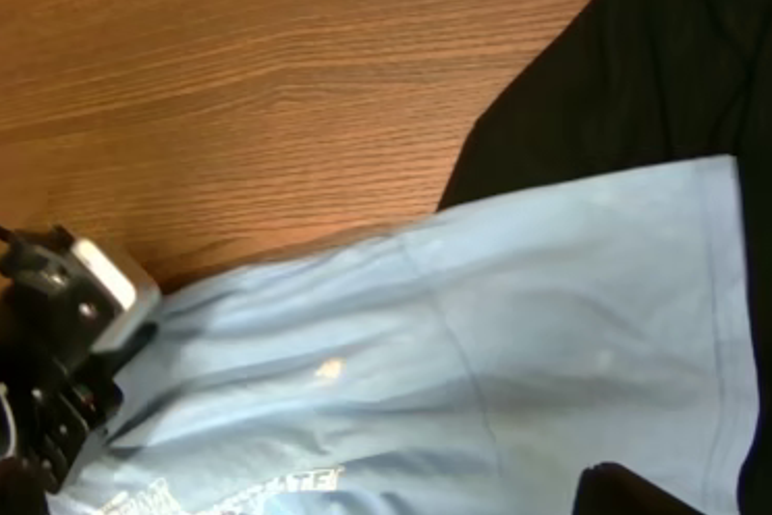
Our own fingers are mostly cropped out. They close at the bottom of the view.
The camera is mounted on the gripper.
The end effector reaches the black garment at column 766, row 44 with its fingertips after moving 23 cm to the right, 3 cm up and 29 cm forward.
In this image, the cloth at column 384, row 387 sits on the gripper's right.
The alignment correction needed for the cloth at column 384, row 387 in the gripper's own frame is 4 cm to the right and 16 cm down.
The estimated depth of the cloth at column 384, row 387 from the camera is 39 cm.
